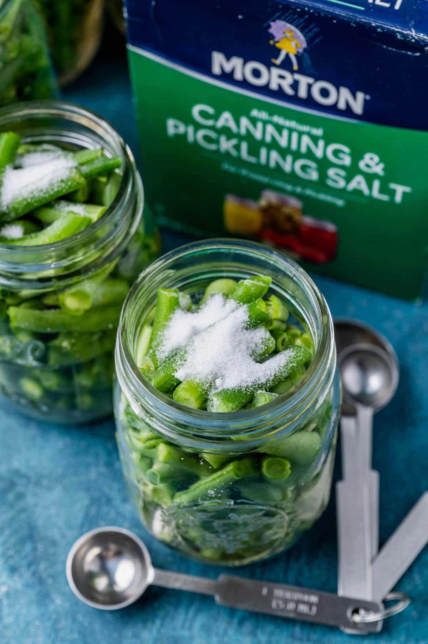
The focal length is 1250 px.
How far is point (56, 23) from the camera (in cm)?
58.7
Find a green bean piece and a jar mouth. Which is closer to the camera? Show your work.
Green bean piece: pixel (64, 320), depth ≈ 47.1 cm
Jar mouth: pixel (247, 417), depth ≈ 40.3 cm
Compare the depths: 40.3 < 47.1
Closer: jar mouth
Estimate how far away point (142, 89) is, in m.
0.52
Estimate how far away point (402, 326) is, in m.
0.56
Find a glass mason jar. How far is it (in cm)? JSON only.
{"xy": [225, 440], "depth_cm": 41.2}
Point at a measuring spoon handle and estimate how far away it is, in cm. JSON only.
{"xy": [294, 603], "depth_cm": 48.0}
